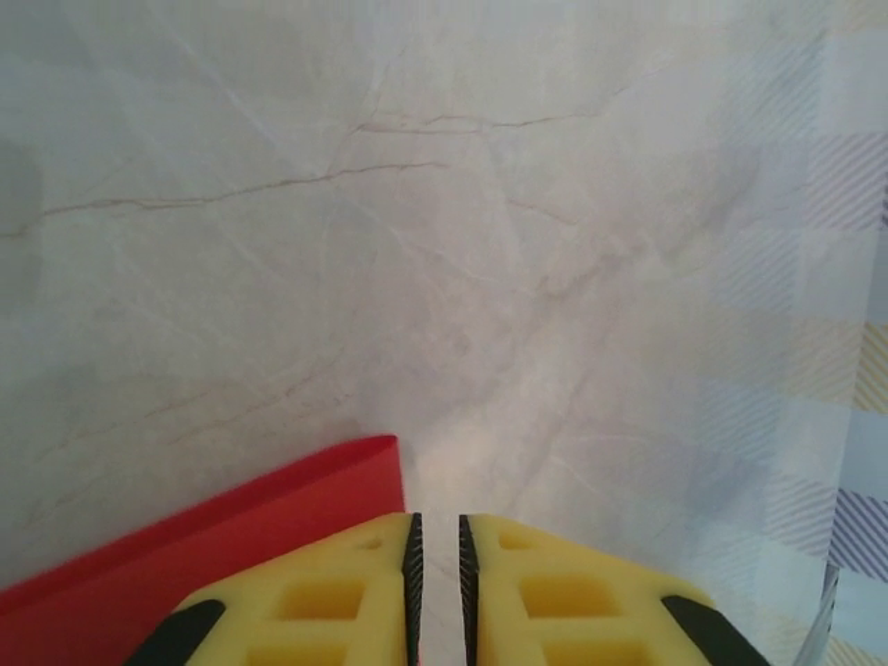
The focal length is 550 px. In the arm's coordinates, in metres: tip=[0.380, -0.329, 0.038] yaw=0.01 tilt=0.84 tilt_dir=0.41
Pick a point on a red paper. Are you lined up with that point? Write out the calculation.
Red paper: at (88, 611)
Going straight down, the gripper lands at: (390, 515)
Offset right in the image ≈ -0.049 m
Offset up in the image ≈ 0.004 m
Image right, in the arm's axes = (cos(yaw), sin(yaw)) = (cos(0.01), sin(0.01)) = (1.000, 0.010)
Image up, in the arm's axes = (-sin(yaw), cos(yaw)) = (-0.010, 1.000)
Move = offset right × image right + offset up × image up = -0.049 × (1.000, 0.010) + 0.004 × (-0.010, 1.000) = (-0.049, 0.004) m
New position = tip + move = (0.380, -0.329) + (-0.049, 0.004) = (0.331, -0.325) m
Length of the move = √((-0.049)² + 0.004²) = 0.049 m
Lined up (within 0.02 m)? 0.049 ≥ 0.02, so no
